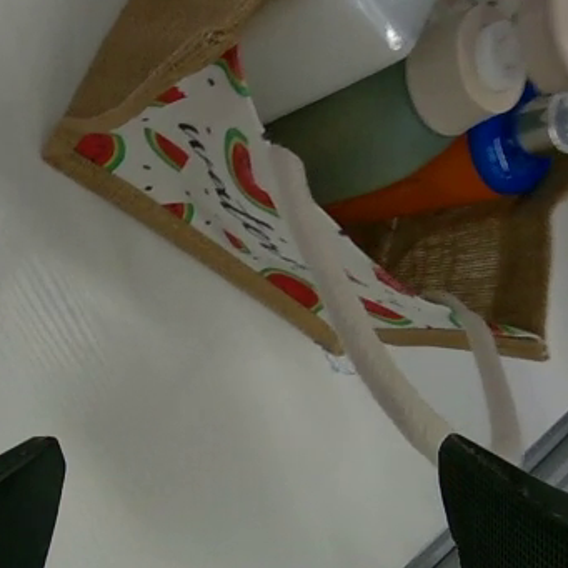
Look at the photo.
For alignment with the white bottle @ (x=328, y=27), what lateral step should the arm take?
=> 2.9 centimetres right
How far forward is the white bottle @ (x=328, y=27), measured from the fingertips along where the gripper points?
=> 16.3 centimetres
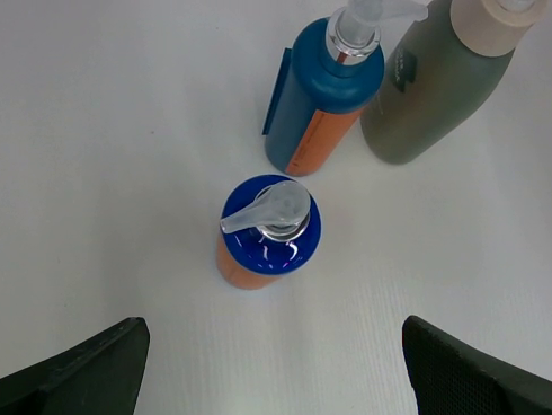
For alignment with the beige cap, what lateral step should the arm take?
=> 12.1 centimetres right
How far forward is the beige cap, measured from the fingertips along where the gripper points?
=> 17.7 centimetres
